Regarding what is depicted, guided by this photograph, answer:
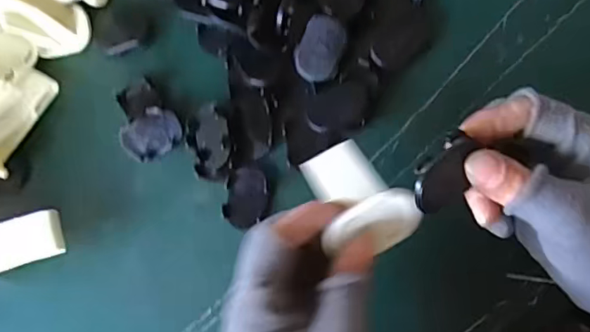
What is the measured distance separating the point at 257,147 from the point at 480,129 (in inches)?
6.68

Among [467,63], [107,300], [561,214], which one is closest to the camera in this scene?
[561,214]

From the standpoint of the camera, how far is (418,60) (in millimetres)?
350

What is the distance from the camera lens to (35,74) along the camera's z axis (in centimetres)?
41.8

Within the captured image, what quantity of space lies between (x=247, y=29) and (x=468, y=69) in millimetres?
151

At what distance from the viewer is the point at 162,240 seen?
1.228ft

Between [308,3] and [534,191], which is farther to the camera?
[308,3]

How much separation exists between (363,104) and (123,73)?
180 millimetres

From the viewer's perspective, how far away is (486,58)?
33.9 centimetres

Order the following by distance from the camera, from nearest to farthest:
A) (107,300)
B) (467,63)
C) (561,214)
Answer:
(561,214) → (467,63) → (107,300)

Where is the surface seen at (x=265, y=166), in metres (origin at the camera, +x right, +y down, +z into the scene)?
(-0.019, 0.001, 0.363)

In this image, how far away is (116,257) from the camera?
0.379 meters

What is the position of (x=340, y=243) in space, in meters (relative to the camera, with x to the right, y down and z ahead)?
(0.023, 0.039, 0.256)

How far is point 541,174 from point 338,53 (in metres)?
0.170

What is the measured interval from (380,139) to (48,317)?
268 mm

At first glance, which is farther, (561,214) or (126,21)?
(126,21)

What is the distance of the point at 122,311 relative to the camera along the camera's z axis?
0.378 meters

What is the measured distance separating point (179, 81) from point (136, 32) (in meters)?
0.047

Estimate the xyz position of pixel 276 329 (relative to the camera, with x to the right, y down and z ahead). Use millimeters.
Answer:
(-8, 75, 234)

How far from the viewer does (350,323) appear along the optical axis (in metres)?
0.238

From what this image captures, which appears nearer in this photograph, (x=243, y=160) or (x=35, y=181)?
(x=243, y=160)

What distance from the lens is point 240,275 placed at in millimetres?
252

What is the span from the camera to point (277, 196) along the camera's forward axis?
1.172ft
